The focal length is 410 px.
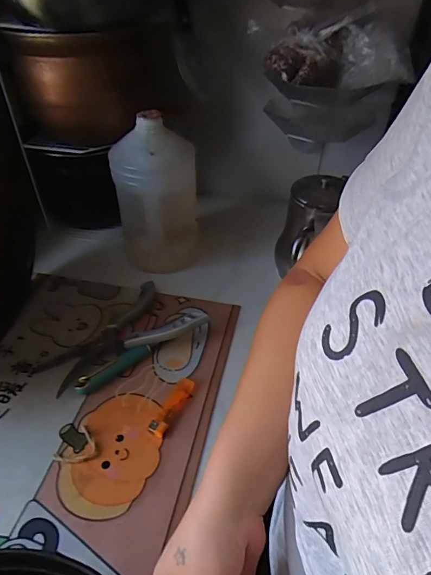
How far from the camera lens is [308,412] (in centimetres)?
20.5

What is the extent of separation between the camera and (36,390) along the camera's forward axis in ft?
1.786

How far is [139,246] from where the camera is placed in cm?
70.3

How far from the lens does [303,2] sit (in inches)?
22.51

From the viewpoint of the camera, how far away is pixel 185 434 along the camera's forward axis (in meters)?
0.496

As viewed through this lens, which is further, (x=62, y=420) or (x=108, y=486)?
(x=62, y=420)

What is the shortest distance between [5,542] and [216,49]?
0.768m

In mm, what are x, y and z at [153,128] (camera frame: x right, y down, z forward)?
(-93, -236, 621)

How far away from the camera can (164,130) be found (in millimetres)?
631

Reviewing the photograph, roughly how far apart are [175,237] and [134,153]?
0.160 m

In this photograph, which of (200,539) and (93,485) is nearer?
(200,539)

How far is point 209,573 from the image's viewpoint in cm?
27.3

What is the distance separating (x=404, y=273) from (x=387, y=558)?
112 mm

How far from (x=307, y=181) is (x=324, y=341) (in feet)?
1.638

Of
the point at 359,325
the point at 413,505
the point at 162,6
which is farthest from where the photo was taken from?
the point at 162,6

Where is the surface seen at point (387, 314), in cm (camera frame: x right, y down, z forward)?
(7.3, 1.2, 17.5)

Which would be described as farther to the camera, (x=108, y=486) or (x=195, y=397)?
(x=195, y=397)

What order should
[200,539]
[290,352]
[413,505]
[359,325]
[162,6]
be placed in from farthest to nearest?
[162,6], [290,352], [200,539], [359,325], [413,505]

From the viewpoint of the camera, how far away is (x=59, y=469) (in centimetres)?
46.2

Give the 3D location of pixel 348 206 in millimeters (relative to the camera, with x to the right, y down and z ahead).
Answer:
(99, -60, 309)

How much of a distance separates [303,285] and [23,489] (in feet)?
1.227

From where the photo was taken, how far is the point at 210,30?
26.51 inches

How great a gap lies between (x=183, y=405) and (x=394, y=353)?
0.395 m
